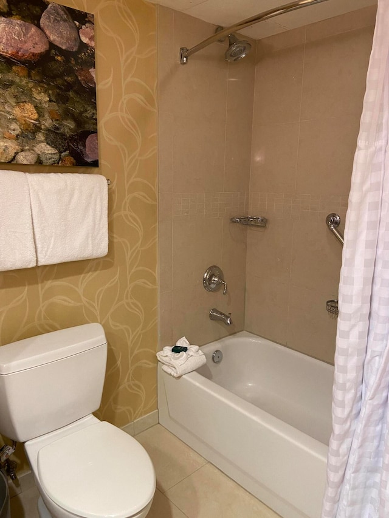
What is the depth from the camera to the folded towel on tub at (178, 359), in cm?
204.1
